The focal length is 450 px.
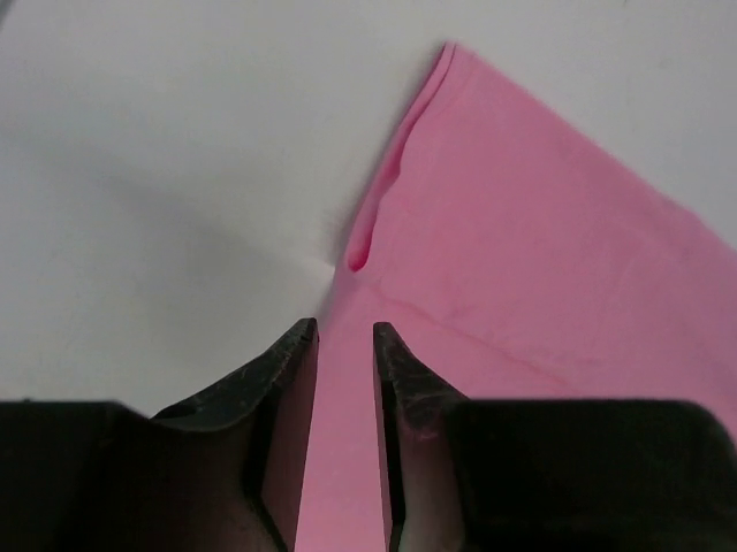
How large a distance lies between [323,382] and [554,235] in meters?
0.17

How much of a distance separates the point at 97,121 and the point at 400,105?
0.548 feet

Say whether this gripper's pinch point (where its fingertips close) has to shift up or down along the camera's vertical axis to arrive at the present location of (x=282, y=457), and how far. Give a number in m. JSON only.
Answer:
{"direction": "down", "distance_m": 0.021}

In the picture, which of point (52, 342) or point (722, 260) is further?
point (722, 260)

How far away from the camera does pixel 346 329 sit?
272mm

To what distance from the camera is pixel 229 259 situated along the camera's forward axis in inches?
10.19

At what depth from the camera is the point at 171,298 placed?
25.7 cm

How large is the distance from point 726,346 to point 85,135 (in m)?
0.42

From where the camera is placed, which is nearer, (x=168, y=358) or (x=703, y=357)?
(x=168, y=358)

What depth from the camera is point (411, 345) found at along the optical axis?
279 mm

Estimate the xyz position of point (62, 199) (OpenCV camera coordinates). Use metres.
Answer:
(-0.162, -0.044, 0.243)

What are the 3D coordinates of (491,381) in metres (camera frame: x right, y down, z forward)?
(0.084, 0.064, 0.288)

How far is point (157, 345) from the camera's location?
259 millimetres

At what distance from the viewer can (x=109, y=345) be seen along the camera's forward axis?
0.837 ft

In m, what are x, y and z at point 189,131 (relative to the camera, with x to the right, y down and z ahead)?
(-0.094, -0.082, 0.248)

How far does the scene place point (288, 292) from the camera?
0.871 ft

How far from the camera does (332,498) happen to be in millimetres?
281

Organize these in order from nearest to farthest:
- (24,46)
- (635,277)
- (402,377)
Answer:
(402,377) < (24,46) < (635,277)

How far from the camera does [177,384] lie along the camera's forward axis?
26.2 cm

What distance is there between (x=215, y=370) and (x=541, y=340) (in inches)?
8.00

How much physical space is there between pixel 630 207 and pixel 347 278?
188mm

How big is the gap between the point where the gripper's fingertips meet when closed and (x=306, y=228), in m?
0.12

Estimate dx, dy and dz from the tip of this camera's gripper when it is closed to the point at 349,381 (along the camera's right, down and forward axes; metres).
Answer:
(-0.001, 0.045, 0.126)

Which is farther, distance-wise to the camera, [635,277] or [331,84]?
[635,277]

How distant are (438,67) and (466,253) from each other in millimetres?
110

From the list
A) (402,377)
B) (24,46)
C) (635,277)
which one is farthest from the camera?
(635,277)

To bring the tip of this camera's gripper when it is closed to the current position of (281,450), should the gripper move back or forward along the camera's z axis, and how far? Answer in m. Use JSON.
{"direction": "back", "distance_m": 0.055}
